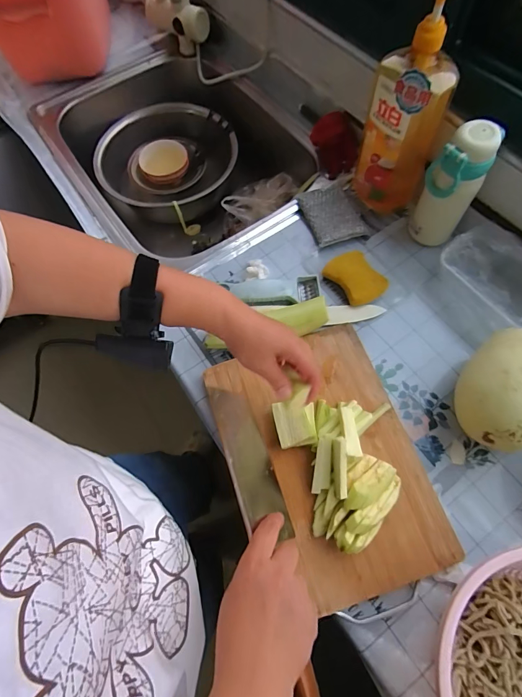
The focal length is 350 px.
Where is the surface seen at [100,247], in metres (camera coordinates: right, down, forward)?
(-0.137, -0.084, 0.302)

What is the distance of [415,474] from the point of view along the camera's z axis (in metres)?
0.439

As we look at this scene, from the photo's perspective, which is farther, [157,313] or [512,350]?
[512,350]

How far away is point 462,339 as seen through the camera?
1.752ft

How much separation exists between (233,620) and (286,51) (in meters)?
0.987

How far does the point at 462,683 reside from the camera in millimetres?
353

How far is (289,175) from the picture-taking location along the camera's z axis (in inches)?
32.52

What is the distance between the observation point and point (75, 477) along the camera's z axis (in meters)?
0.257

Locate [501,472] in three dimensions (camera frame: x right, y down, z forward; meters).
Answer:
(0.317, 0.164, 0.452)

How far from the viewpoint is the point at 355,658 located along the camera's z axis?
1.454ft

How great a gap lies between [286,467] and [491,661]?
284 millimetres

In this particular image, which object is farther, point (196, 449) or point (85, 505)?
point (196, 449)

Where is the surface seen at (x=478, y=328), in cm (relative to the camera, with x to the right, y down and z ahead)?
(32.1, -2.9, 51.5)

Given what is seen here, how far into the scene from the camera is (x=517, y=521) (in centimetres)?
42.7

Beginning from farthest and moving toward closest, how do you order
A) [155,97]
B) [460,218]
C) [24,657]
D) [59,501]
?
[155,97], [460,218], [59,501], [24,657]

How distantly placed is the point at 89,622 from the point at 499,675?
1.329 feet

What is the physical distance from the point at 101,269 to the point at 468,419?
432 mm

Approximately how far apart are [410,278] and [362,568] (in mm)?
435

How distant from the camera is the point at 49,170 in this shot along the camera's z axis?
749mm

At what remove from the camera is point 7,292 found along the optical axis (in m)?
0.277

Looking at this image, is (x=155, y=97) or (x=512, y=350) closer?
(x=512, y=350)

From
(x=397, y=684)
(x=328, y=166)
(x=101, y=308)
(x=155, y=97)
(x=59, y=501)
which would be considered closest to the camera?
(x=59, y=501)

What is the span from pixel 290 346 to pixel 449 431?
0.937 ft
